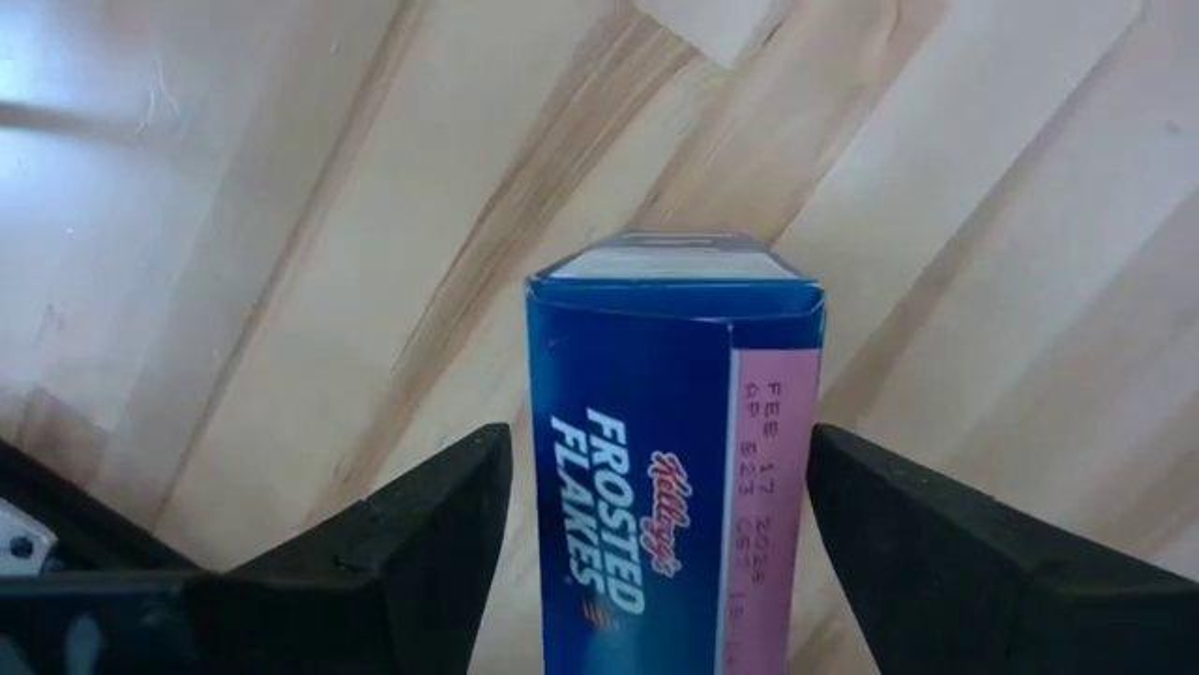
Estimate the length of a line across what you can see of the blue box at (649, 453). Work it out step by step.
Physical span: about 4.2 cm
Endpoints: (534, 453), (808, 453)
Span in the image = 808 - 534 = 274 px
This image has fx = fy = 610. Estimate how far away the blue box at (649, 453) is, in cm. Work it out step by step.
Distance = focal length * physical span / span in the image = 610 * 4.2 / 274 = 9.4 cm
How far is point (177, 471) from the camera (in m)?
0.251
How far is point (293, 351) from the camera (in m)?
0.231
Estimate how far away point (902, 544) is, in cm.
7.8
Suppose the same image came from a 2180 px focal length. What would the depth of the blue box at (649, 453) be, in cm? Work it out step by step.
Distance = focal length * physical span / span in the image = 2180 * 4.2 / 274 = 33.4 cm
